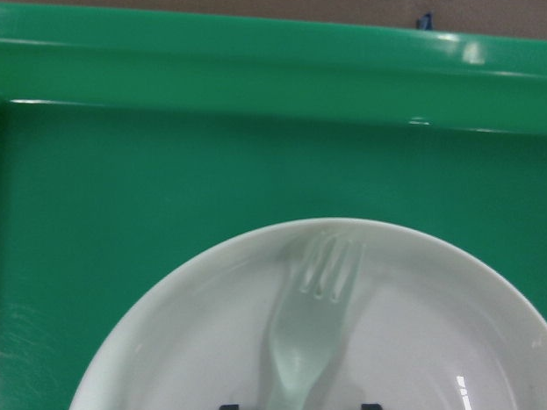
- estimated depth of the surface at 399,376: 154 millimeters
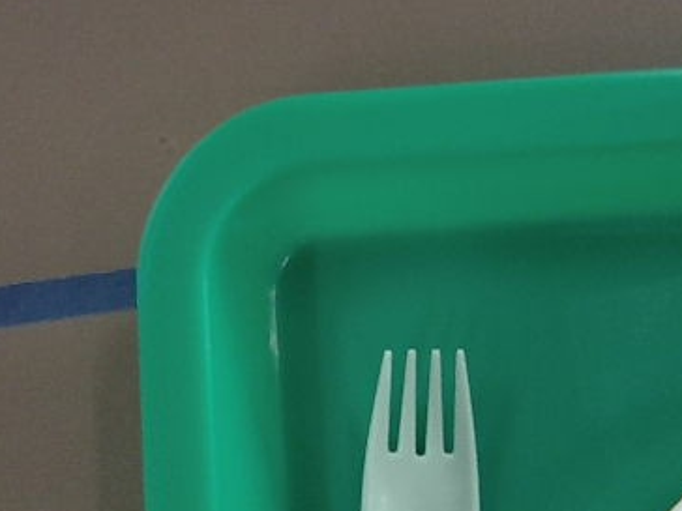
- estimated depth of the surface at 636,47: 209 millimeters
